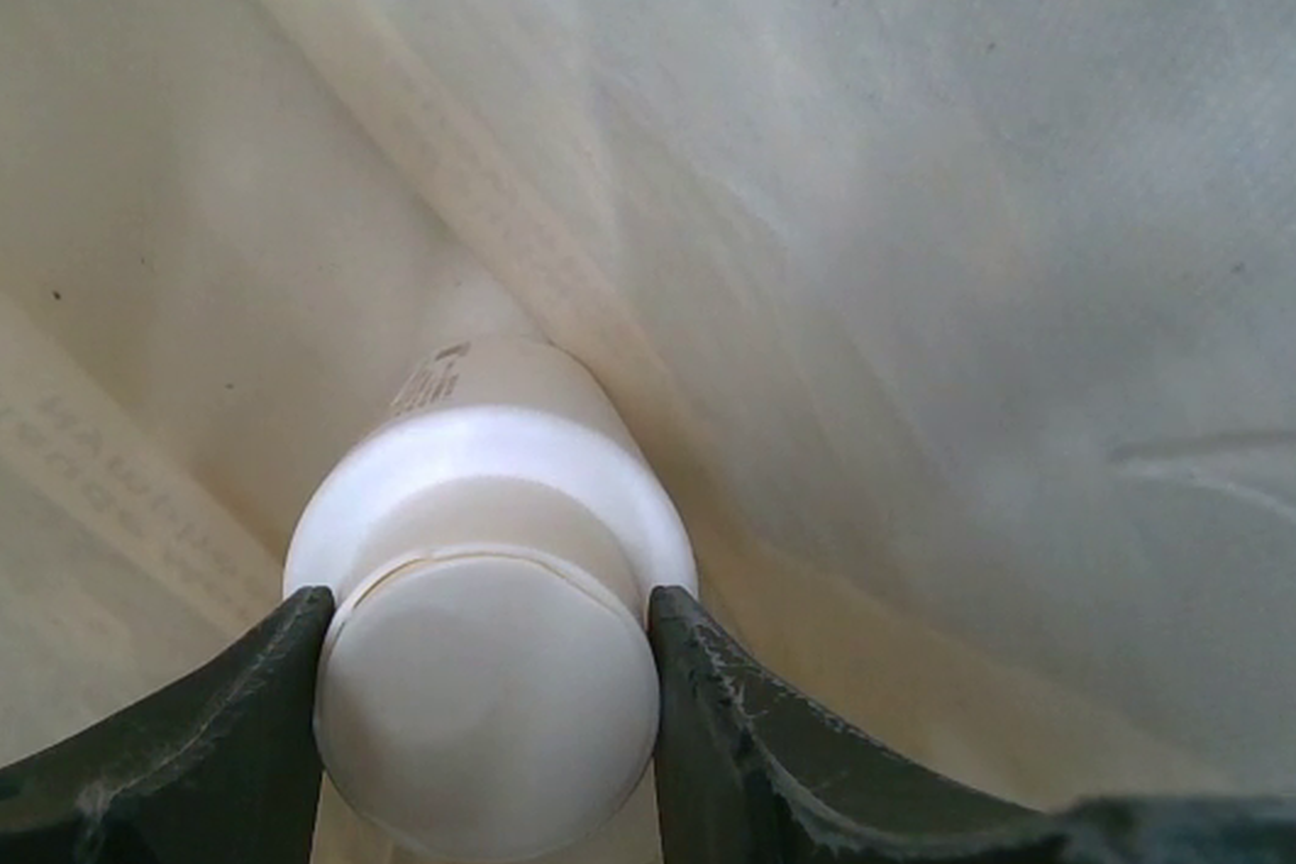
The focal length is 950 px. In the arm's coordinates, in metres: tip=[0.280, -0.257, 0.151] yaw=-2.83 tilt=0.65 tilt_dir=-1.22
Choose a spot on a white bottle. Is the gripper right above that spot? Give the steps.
White bottle: pixel (486, 716)
Going straight down, the gripper lands at: (496, 609)
Offset right in the image: about 0.000 m
Offset up in the image: about -0.005 m
Image right, in the arm's axes = (cos(yaw), sin(yaw)) = (cos(-2.83), sin(-2.83)) = (-0.952, -0.307)
Image up, in the arm's axes = (-sin(yaw), cos(yaw)) = (0.307, -0.952)
Move = offset right * image right + offset up * image up = 0.000 * (-0.952, -0.307) + (-0.005) * (0.307, -0.952) = (-0.002, 0.005) m
Goal = tip + move = (0.280, -0.257) + (-0.002, 0.005) = (0.278, -0.252) m
Length of the move = sqrt((-0.002)^2 + 0.005^2) = 0.005 m
Lined up (within 0.02 m)? 0.005 < 0.02, so yes
